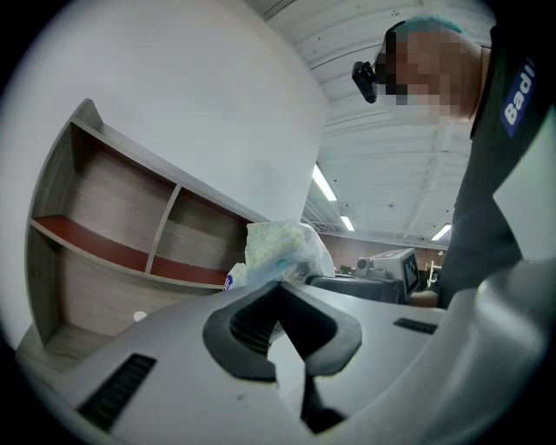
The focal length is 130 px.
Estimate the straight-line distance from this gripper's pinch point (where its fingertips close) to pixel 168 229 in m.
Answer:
0.397

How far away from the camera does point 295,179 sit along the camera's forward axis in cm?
77.5

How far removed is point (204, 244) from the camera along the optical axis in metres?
0.411

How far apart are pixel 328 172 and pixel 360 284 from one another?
9.371 ft

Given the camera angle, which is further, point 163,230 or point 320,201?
point 320,201

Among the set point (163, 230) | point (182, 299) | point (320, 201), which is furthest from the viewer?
point (320, 201)

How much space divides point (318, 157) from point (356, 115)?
1068 millimetres

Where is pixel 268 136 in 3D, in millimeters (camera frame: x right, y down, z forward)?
(-45, -418, 586)

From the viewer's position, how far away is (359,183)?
2528mm

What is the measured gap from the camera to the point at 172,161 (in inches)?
12.44

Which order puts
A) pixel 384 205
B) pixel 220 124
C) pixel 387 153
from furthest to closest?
pixel 384 205 > pixel 387 153 > pixel 220 124

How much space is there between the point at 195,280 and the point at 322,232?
5.940 m

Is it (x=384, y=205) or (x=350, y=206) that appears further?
(x=350, y=206)

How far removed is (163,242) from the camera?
31.4 cm

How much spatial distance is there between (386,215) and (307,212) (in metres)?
2.650

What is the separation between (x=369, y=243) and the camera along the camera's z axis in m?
4.818

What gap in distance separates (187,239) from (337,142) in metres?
2.293

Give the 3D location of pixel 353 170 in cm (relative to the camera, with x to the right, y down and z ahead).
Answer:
(146.2, -97.7, 225.7)

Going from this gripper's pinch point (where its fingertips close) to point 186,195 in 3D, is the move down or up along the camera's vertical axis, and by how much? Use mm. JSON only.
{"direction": "up", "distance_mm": 128}

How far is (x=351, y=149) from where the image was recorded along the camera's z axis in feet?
5.944

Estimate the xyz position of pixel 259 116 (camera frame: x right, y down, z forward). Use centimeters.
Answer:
(-8.9, -50.0, 53.0)

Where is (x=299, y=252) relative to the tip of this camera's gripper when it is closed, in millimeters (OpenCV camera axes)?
(14, -21, 22)

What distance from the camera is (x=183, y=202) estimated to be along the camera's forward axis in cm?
35.2

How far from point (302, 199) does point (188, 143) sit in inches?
27.08

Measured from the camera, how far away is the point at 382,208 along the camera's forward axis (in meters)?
2.978

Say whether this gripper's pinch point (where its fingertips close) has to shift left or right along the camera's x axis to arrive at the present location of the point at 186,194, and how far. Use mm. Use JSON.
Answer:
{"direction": "left", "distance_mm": 267}

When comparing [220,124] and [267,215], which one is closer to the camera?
[220,124]
